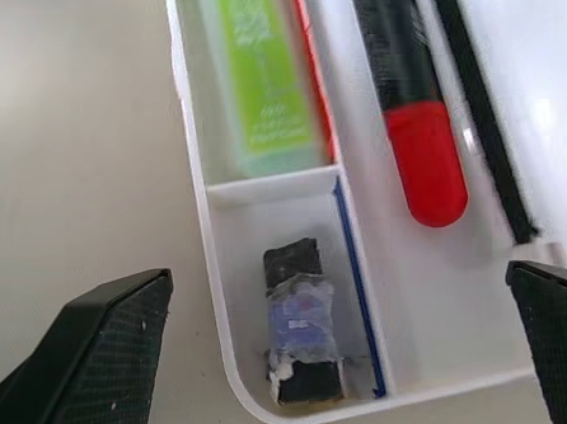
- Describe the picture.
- A white divided tray on a pale surface holds a worn eraser-like block, a green-labelled item, a black and red marker-like object and a thin black stick, with dark gripper fingers on either side.
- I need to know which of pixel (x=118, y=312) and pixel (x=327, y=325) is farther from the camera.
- Pixel (x=327, y=325)
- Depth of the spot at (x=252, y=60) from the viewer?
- 6 inches
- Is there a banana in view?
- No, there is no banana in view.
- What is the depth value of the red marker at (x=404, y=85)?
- 6 inches
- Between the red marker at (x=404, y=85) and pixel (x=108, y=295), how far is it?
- 4 inches
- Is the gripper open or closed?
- The gripper is open.
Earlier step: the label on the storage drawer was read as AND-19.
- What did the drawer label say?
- The drawer label said AND-19.
